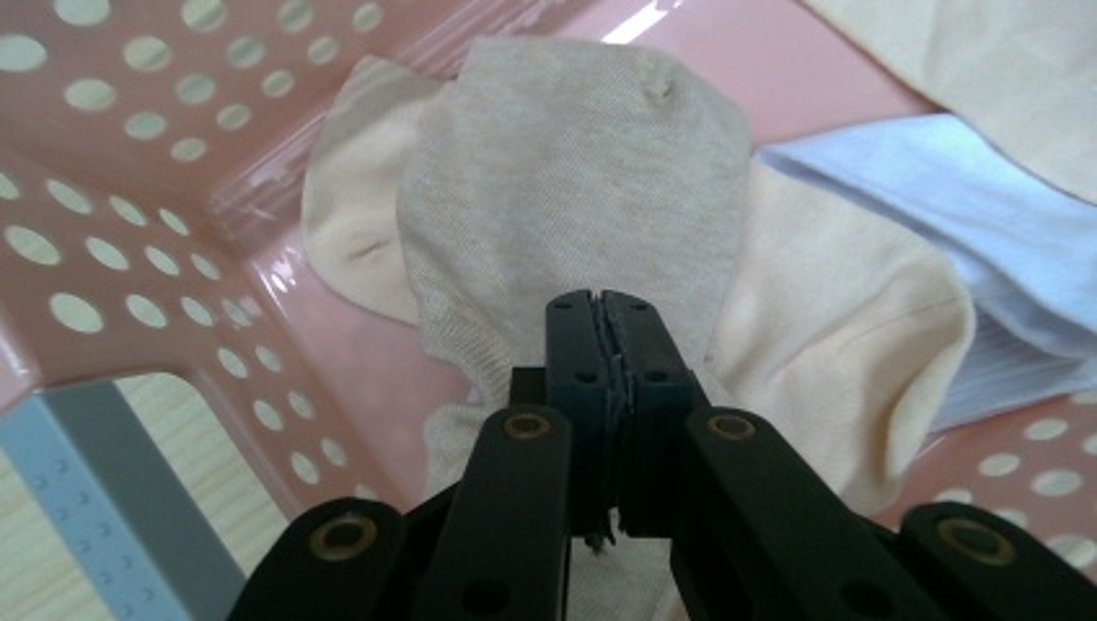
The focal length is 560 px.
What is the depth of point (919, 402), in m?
0.136
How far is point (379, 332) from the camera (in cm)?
16.7
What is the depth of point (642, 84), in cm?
14.4
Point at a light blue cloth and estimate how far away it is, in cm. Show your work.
Location: (912, 166)
Opposite edges: (888, 121), (1062, 391)
Apparent size = √((1062 − 888)² + (391 − 121)²) = 321 px
Physical size ≈ 8.4 cm
Depth = focal length × physical size / apparent size = 560 × 8.4 / 321 = 14.7 cm
